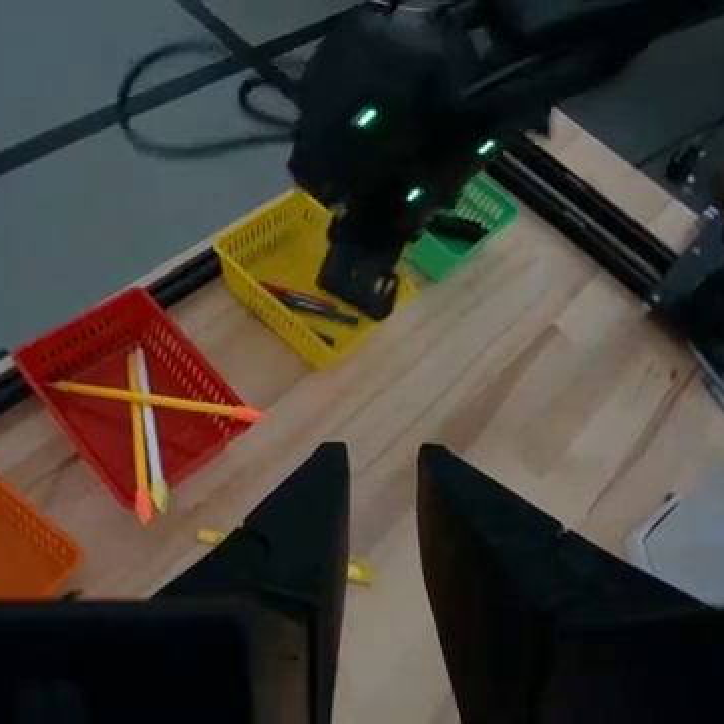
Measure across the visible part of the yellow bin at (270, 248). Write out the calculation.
Actual span ≈ 15.4 cm
Edges: (255, 211), (343, 355)
Apparent span = √((343 − 255)² + (355 − 211)²) = 169 px
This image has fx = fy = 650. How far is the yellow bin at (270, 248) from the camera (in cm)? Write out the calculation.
Depth = focal length × actual span / apparent span = 650 × 15.4 / 169 = 59.2 cm
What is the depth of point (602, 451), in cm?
60.7
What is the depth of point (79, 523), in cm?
47.8
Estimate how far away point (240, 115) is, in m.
1.952
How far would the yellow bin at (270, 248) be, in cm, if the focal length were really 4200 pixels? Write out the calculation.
Depth = focal length × actual span / apparent span = 4200 × 15.4 / 169 = 382.7 cm
